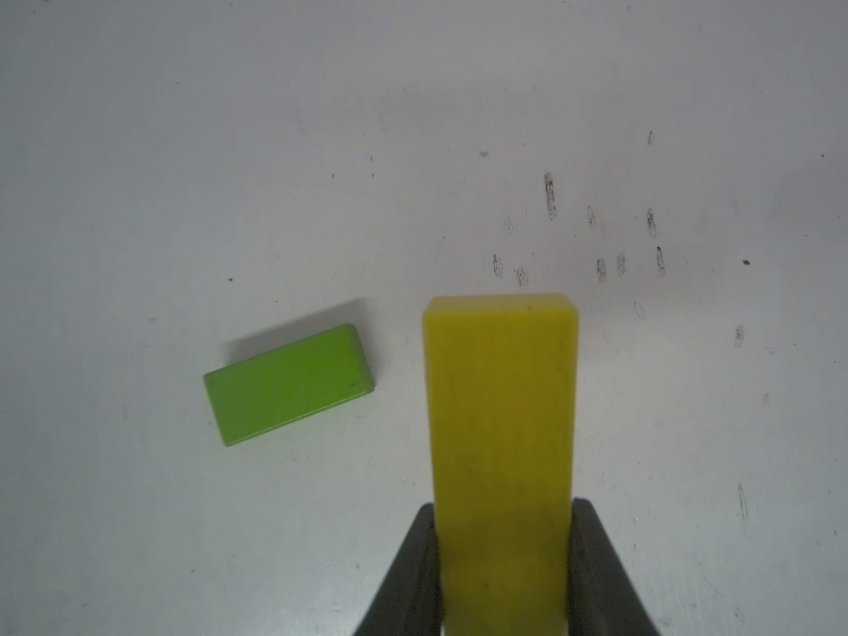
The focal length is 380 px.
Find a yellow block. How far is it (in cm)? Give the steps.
Position in the image: (498, 342)
Edge pixels: (433, 465), (571, 465)
Apparent span = 571 - 433 = 138 px
Real span ≈ 2.8 cm
Distance from the camera = focal length * real span / apparent span = 380 * 2.8 / 138 = 7.7 cm
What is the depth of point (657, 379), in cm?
18.8
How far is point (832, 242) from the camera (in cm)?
20.3
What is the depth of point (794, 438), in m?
0.192
